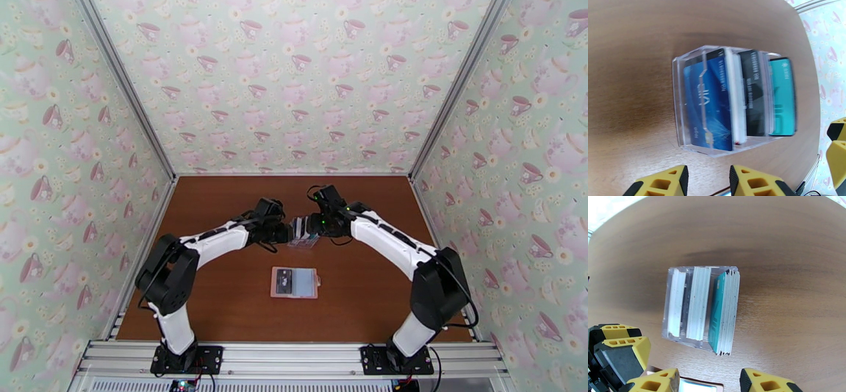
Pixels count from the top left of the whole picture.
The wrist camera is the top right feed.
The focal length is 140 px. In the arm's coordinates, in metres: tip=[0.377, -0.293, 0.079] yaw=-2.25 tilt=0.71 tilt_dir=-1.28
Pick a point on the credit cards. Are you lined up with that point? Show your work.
Credit cards: at (717, 106)
Going straight down, the gripper lands at: (688, 148)
Gap right in the image ≈ 0.011 m
Gap up in the image ≈ 0.046 m
Image right, in the arm's axes = (cos(yaw), sin(yaw)) = (cos(-2.25), sin(-2.25)) = (-0.628, -0.778)
Image up, in the arm's axes = (-sin(yaw), cos(yaw)) = (0.778, -0.628)
Move = gap right × image right + gap up × image up = 0.011 × (-0.628, -0.778) + 0.046 × (0.778, -0.628) = (0.029, -0.037) m
Target = tip + move = (0.377, -0.293) + (0.029, -0.037) = (0.406, -0.330) m
Distance to move = √(0.029² + (-0.037)²) = 0.047 m
Lined up (within 0.02 m)? 0.047 ≥ 0.02, so no
